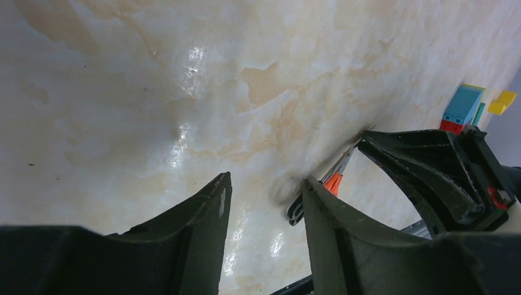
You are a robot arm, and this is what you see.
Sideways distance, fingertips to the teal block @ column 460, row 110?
31.6 centimeters right
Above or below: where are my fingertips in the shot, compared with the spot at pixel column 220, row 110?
below
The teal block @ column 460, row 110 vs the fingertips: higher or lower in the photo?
higher
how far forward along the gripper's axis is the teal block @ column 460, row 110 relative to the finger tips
23.9 centimeters
